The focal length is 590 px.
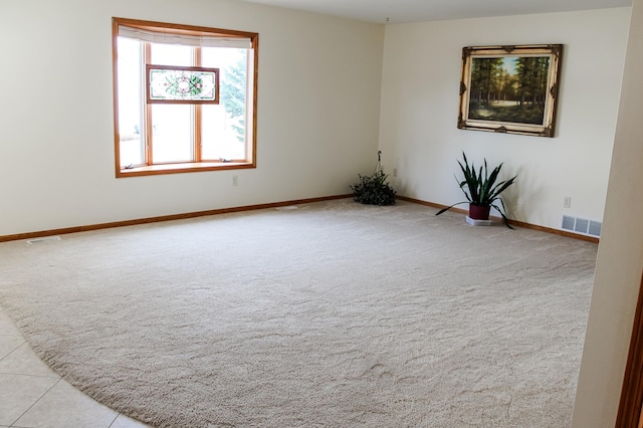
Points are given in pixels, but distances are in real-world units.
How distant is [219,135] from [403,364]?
4.20m

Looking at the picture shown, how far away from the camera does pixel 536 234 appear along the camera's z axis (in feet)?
19.9

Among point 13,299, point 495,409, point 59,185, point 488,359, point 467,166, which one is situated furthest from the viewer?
point 467,166

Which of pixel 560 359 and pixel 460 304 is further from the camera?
pixel 460 304

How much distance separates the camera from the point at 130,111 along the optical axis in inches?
230

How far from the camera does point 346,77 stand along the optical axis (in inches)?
285

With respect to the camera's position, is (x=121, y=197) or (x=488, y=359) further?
(x=121, y=197)

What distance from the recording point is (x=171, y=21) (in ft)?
18.5

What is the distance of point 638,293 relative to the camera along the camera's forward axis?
177 centimetres

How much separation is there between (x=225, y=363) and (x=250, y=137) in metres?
3.91

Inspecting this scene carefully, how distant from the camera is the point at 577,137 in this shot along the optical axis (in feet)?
19.2

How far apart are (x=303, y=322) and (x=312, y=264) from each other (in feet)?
3.85

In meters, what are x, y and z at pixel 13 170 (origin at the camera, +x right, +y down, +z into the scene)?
(-2.60, -0.37, 4.95)

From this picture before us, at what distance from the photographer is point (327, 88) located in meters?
7.07

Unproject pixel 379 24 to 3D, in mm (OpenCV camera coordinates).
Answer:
(730, -2394, 7395)

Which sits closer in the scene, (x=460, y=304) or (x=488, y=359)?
(x=488, y=359)

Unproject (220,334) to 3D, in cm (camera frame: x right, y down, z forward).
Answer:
(-58, 69, 335)

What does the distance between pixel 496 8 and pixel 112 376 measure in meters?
4.94

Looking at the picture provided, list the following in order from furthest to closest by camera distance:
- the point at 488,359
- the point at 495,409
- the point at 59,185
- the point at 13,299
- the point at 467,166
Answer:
the point at 467,166 → the point at 59,185 → the point at 13,299 → the point at 488,359 → the point at 495,409

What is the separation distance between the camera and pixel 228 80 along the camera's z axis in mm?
6453

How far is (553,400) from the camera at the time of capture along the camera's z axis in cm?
277

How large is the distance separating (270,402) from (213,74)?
14.5 feet

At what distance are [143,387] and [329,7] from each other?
183 inches
